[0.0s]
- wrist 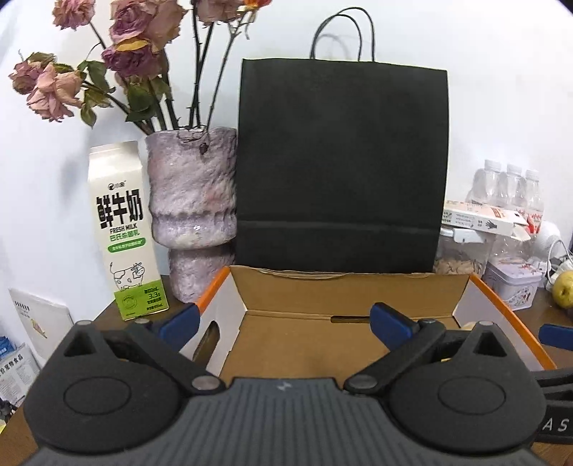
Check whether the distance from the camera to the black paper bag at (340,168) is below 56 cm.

yes

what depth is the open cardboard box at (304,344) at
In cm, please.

29.1 cm

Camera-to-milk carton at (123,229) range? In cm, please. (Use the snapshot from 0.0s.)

28.2 cm

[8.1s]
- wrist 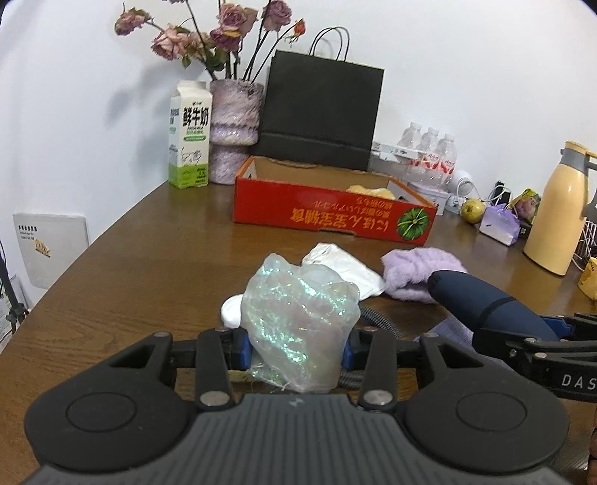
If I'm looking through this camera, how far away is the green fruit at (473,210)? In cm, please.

62.7 cm

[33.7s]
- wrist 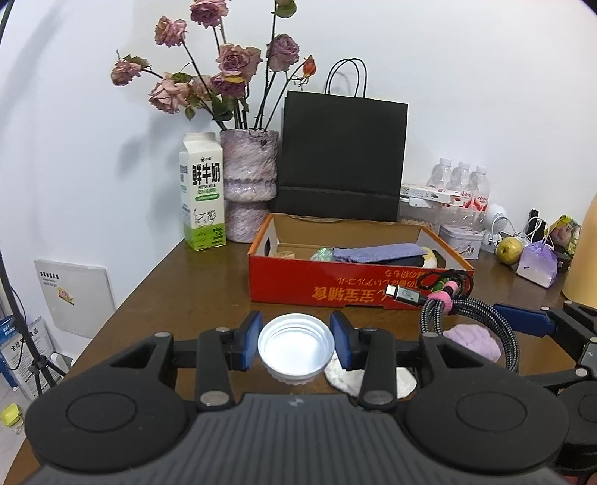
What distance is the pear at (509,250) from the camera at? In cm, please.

53.5 cm

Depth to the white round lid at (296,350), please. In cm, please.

13.1 cm

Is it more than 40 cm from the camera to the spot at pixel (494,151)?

yes

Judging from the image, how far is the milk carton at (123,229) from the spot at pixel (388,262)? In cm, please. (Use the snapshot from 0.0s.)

32.8 cm

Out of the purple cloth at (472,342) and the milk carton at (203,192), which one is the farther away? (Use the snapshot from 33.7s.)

the milk carton

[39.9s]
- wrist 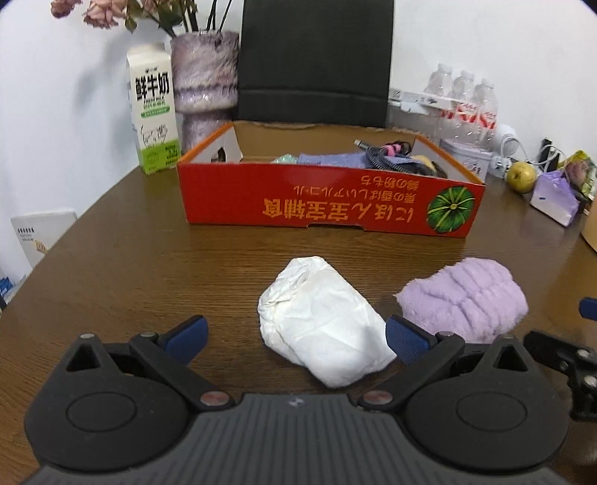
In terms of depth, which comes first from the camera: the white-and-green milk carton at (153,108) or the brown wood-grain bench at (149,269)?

the brown wood-grain bench

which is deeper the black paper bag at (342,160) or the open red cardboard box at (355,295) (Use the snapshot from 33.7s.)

the black paper bag

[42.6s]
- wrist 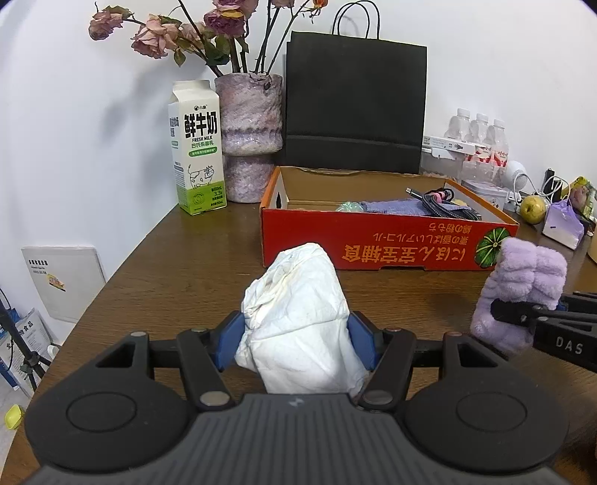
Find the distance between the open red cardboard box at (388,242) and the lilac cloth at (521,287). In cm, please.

15.4 cm

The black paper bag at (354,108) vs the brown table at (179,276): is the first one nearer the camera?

no

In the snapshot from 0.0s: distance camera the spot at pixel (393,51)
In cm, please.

32.4 cm

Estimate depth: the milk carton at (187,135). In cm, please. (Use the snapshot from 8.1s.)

50.3 cm

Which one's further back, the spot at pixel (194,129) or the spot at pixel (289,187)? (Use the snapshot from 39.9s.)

the spot at pixel (194,129)

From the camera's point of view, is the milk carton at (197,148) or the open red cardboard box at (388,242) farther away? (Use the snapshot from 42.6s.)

the milk carton

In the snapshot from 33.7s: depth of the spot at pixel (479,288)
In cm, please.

44.3 cm

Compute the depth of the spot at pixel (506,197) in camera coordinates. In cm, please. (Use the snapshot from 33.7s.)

66.1 cm

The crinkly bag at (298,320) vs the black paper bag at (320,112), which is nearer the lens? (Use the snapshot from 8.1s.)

the crinkly bag

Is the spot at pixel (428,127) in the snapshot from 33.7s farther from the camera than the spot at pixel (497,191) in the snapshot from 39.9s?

yes

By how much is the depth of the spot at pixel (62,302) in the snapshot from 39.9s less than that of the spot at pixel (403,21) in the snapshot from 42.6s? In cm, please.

24.9 cm

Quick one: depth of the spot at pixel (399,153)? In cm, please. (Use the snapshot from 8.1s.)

59.8 cm

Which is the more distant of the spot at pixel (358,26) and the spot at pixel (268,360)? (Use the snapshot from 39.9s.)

the spot at pixel (358,26)

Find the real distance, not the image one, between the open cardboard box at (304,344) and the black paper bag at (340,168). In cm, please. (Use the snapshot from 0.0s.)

20.4 cm

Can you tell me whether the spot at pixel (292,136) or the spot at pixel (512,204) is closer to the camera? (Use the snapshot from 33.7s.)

the spot at pixel (292,136)

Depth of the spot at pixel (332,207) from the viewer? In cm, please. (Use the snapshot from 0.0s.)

30.3 cm

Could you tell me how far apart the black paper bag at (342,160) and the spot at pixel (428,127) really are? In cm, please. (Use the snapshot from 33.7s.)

28.6 cm

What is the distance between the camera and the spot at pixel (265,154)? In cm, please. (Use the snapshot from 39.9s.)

45.7 cm

